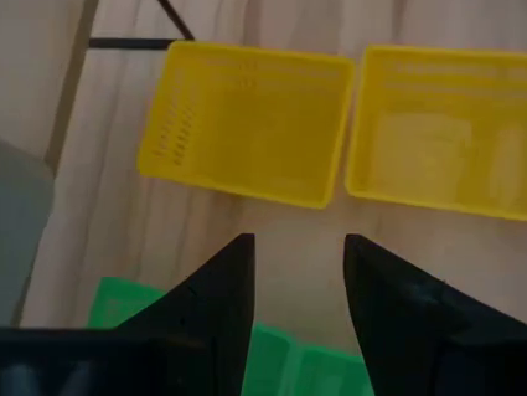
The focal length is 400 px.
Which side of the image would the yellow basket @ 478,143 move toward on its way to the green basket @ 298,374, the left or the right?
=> left
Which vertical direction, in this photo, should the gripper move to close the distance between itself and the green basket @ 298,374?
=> down
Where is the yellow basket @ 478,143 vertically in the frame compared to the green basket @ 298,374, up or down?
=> up
